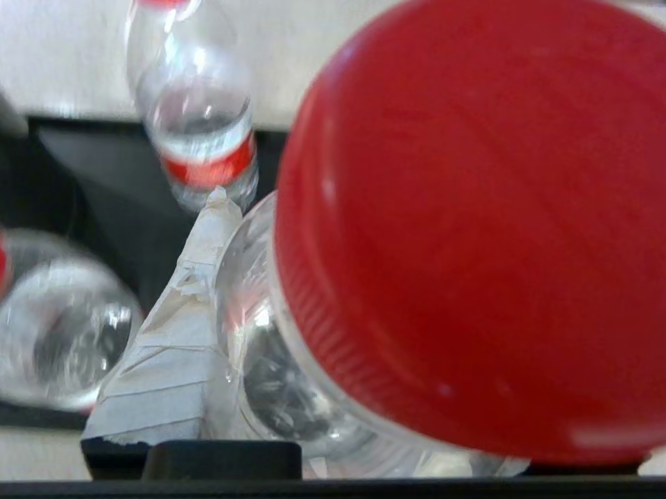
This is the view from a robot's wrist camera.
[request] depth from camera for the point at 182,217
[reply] 342 millimeters
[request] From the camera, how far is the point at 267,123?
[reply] 384 millimeters
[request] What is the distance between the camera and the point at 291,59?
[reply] 403 millimeters
